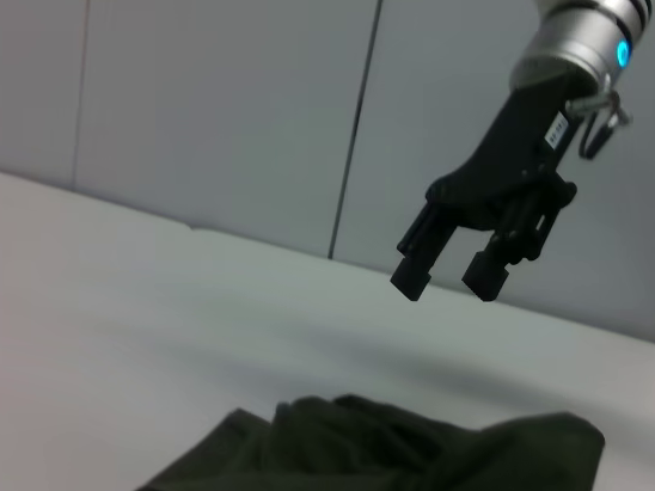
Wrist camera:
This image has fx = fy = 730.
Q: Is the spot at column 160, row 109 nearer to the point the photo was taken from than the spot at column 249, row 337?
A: No.
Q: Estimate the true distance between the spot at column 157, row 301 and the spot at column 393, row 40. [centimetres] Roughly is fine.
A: 39 cm.
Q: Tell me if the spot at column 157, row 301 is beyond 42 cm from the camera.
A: Yes.
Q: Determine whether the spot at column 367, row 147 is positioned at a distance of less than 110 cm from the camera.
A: Yes.
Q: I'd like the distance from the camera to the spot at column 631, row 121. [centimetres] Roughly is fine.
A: 77 cm.
